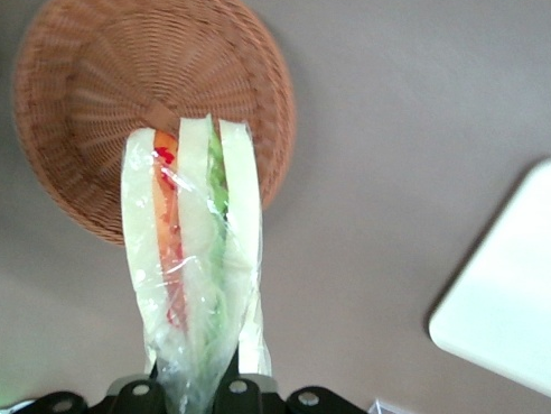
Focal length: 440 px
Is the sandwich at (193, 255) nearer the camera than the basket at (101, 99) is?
Yes.
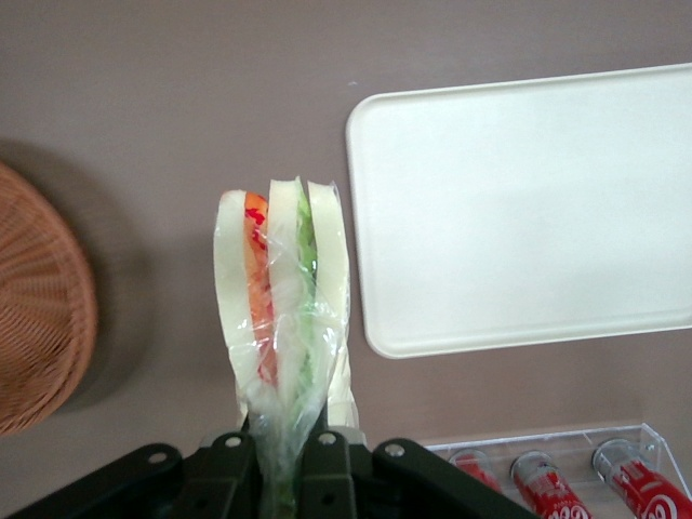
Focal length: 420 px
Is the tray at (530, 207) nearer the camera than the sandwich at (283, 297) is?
No.
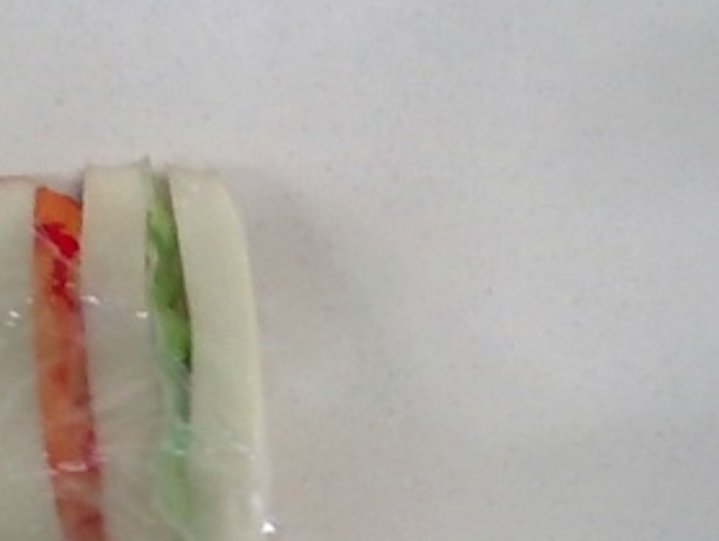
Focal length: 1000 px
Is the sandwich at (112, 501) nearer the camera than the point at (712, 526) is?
Yes.
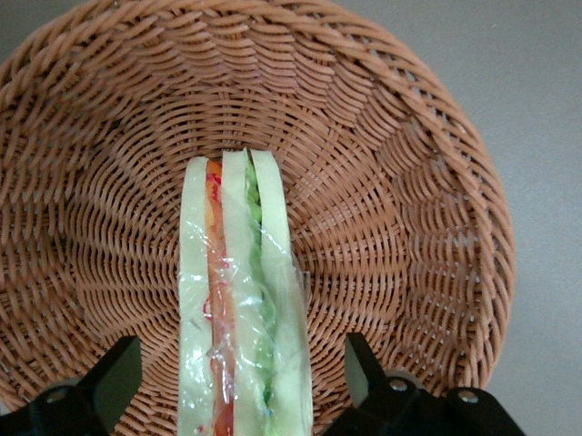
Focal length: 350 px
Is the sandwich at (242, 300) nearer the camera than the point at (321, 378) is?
Yes.
